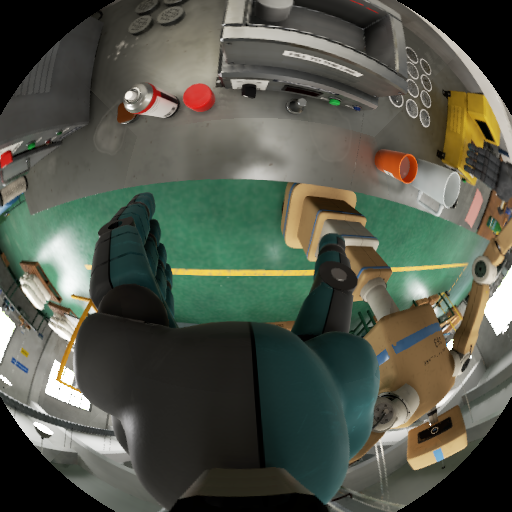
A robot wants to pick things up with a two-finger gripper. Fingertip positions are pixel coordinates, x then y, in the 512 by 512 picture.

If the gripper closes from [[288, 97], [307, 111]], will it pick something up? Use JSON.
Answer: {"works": true}

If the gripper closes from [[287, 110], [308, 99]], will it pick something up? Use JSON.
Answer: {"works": true}

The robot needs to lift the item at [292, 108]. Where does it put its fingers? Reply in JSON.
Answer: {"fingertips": [[290, 93], [302, 116]]}

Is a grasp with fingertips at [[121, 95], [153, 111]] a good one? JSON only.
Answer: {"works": true}

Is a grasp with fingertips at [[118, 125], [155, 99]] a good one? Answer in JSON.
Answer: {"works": false, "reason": "slips"}

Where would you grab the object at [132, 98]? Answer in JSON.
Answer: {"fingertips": [[138, 79], [143, 115]]}

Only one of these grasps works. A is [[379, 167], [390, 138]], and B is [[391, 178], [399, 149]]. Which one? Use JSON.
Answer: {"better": "B", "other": "misses"}

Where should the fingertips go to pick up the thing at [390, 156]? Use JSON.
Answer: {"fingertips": [[391, 178], [398, 148]]}

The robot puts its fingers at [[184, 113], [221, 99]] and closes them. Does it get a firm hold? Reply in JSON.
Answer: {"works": false, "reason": "blocked"}

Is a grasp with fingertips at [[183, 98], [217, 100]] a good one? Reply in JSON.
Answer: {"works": false, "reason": "blocked"}

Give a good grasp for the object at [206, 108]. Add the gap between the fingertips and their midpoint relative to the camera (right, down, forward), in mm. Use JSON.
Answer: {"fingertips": [[193, 114], [207, 84]], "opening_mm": 82, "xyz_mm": [-126, -353, 269]}

